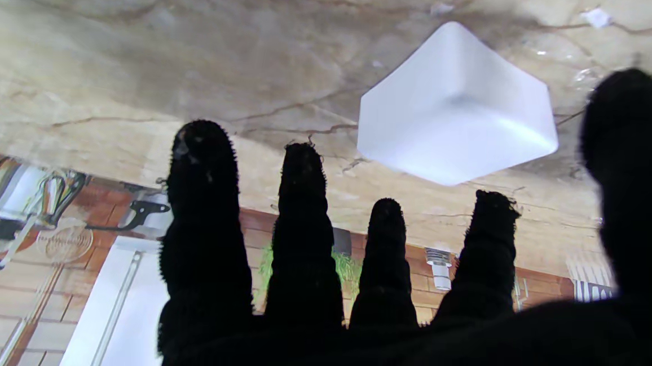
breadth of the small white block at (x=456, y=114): 0.063 meters
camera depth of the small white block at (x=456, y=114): 0.099 meters
